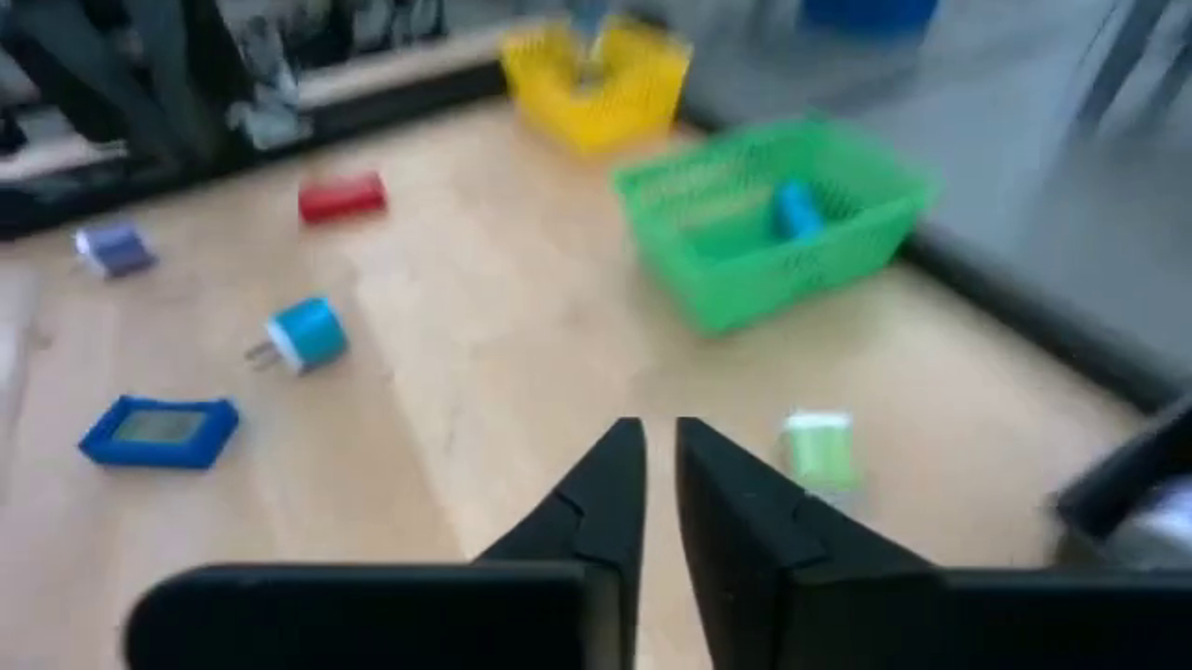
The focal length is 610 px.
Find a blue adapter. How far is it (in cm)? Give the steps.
Pixel: (298, 335)
Edges: (279, 312), (308, 369)
Apparent size = √((308 − 279)² + (369 − 312)²) = 64 px
True size ≈ 3.4 cm
Distance from the camera = focal length × true size ÷ apparent size = 610 × 3.4 ÷ 64 = 32.4 cm
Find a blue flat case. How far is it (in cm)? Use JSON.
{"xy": [161, 432], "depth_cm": 30.0}
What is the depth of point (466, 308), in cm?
37.1
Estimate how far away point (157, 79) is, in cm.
22.9
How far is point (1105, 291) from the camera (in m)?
1.468
